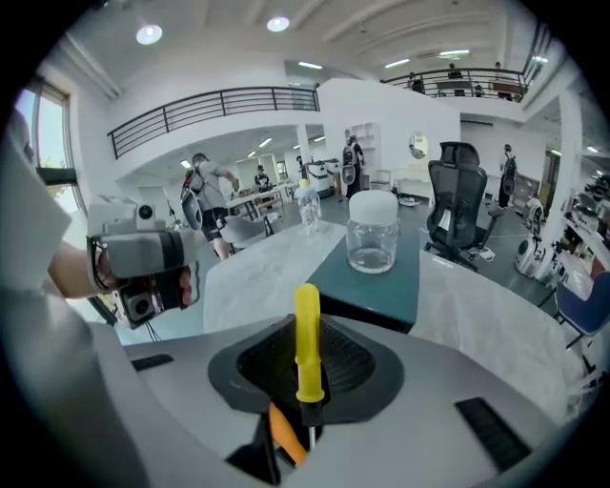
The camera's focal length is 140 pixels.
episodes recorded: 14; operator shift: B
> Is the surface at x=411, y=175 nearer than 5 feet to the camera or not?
no
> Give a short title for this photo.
Gripper Camera View of a Busy Workshop
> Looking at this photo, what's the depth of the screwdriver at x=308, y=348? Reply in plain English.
Maybe 0.3 feet.
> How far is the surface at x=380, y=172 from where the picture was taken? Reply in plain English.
10.4 feet.
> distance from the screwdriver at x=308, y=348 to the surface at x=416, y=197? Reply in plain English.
The distance is about 12.6 feet.
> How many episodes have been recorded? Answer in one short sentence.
14 episodes have been recorded.
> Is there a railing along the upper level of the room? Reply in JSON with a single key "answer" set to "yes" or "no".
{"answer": "yes"}
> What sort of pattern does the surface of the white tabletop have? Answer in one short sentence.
It has a marble-like pattern with faint grey veining.
